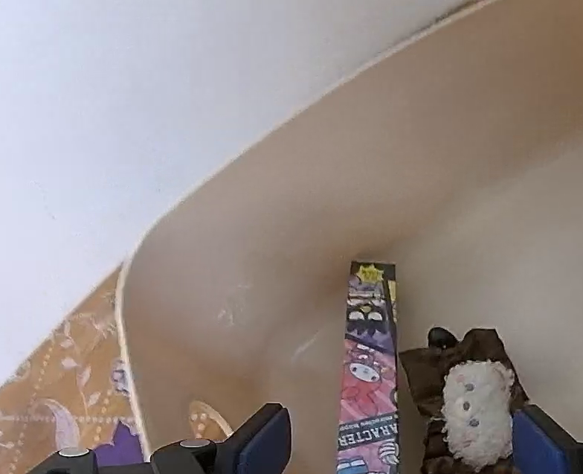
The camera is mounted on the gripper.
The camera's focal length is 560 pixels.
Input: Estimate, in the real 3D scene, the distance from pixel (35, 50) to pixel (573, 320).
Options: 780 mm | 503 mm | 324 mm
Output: 324 mm
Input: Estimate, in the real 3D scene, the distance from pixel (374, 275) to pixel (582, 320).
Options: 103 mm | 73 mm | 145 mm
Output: 103 mm
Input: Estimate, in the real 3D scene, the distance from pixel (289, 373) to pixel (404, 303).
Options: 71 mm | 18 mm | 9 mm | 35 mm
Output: 71 mm
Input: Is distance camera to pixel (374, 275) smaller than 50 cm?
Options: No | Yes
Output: Yes
